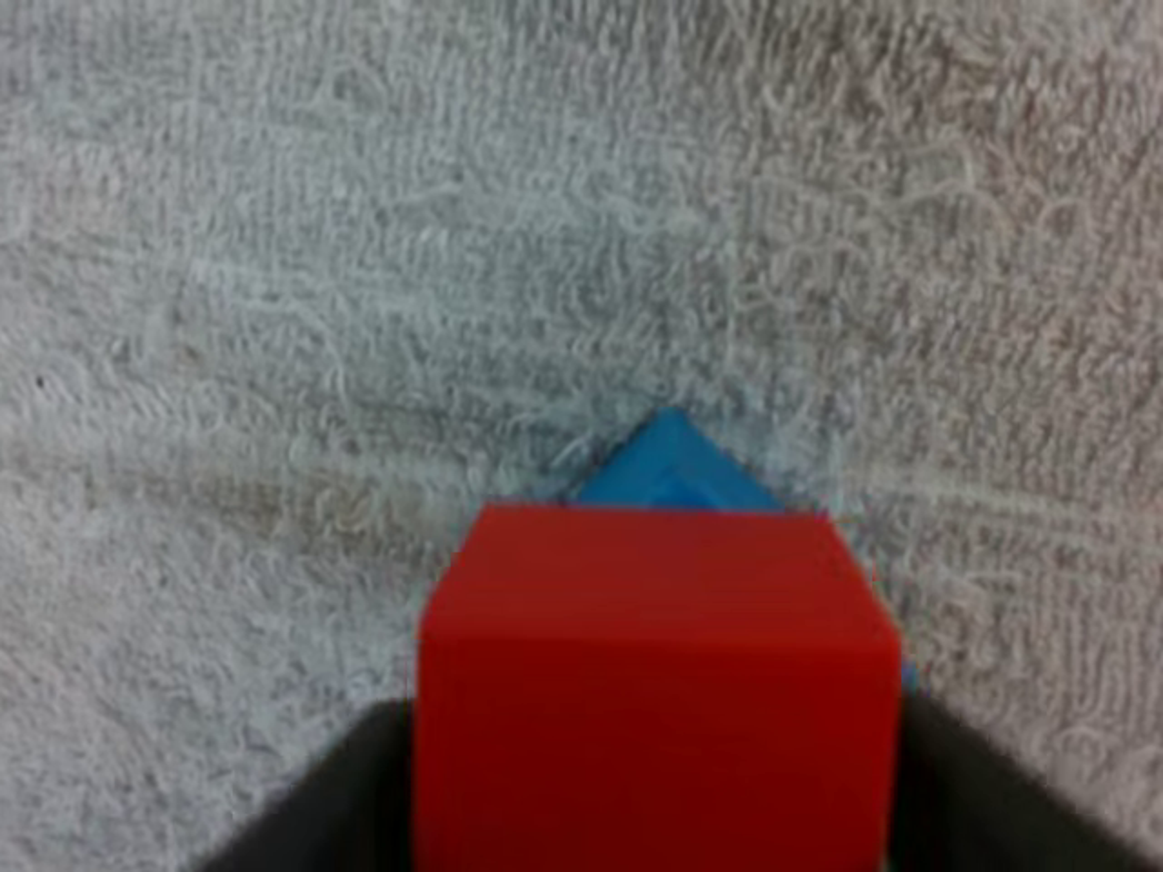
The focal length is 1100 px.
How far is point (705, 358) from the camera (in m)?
0.157
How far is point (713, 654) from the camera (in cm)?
8.6
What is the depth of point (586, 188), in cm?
15.0
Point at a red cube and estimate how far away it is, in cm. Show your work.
Position in the image: (660, 689)
Endpoints: (418, 688), (900, 688)
Apparent size = 900 - 418 = 482 px
Actual size ~ 3.8 cm
Depth = focal length * actual size / apparent size = 1100 * 3.8 / 482 = 8.7 cm
